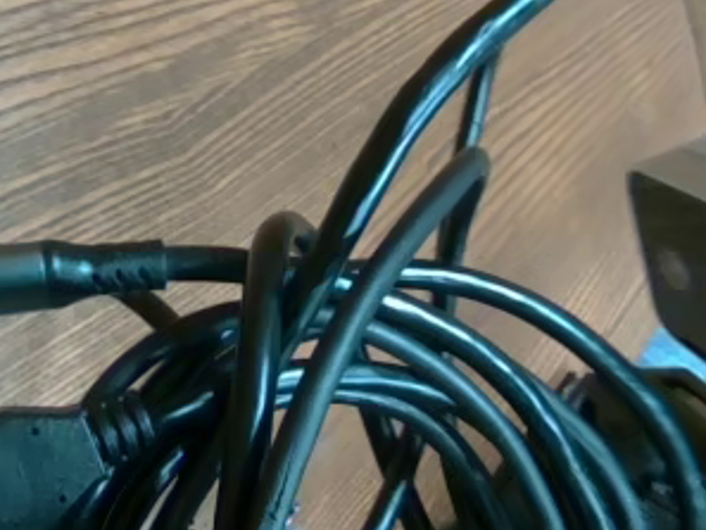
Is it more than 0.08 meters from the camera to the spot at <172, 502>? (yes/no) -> yes
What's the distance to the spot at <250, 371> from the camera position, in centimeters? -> 9.0 centimeters.
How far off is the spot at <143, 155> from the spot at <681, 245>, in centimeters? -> They're about 22.7 centimeters apart.
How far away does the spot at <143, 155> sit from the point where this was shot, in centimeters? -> It's roughly 32.3 centimeters from the lens.
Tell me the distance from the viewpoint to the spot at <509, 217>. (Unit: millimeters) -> 546 millimeters.
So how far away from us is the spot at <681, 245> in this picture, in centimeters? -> The camera is 16.2 centimeters from the spot at <681, 245>.
